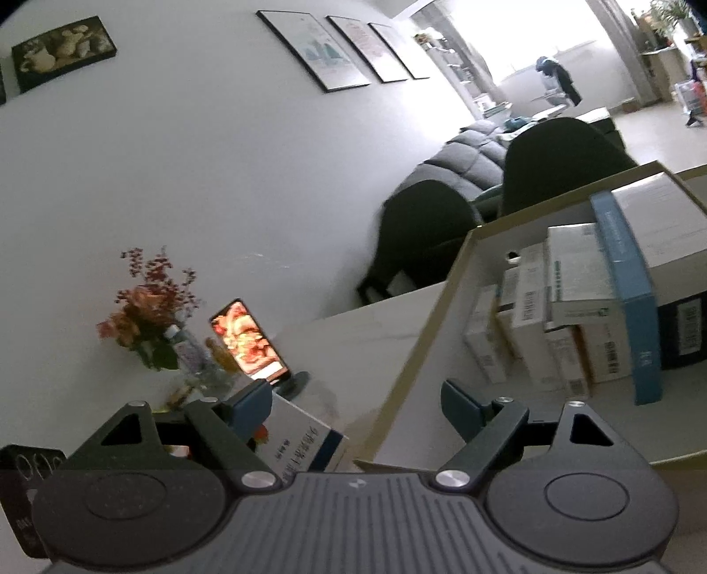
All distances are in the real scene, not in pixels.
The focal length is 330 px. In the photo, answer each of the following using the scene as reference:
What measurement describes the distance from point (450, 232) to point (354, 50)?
5.159 ft

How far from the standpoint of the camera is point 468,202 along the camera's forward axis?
105.9cm

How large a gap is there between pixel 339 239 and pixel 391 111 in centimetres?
115.8

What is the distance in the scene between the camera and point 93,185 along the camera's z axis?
64.8cm

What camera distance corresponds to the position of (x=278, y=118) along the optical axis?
3.807 feet

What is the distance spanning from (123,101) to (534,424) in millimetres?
1250

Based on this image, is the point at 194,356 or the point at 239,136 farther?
the point at 239,136

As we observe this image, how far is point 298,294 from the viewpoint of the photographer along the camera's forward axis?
107.0 cm

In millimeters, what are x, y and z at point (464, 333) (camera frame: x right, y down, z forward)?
(101, 26, 304)

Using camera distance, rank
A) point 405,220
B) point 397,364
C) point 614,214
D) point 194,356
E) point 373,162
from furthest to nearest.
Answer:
point 373,162 > point 405,220 > point 194,356 > point 397,364 > point 614,214

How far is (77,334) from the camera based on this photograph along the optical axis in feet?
1.917

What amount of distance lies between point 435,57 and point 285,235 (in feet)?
10.655

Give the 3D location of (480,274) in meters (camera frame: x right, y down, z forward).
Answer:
(0.139, -0.036, 0.358)

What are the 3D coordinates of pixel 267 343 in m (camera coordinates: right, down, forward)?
(-0.153, 0.063, 0.540)

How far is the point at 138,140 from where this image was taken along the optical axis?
75.5 centimetres

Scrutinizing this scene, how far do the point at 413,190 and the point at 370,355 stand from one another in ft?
2.771

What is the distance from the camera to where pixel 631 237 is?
186mm

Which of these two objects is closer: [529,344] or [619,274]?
[619,274]

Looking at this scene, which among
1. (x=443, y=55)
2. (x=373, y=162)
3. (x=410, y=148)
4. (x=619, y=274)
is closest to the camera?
(x=619, y=274)

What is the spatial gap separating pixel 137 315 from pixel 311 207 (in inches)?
30.60

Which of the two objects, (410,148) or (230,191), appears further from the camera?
(410,148)

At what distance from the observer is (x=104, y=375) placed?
61.6 centimetres

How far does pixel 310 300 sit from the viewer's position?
43.14 inches
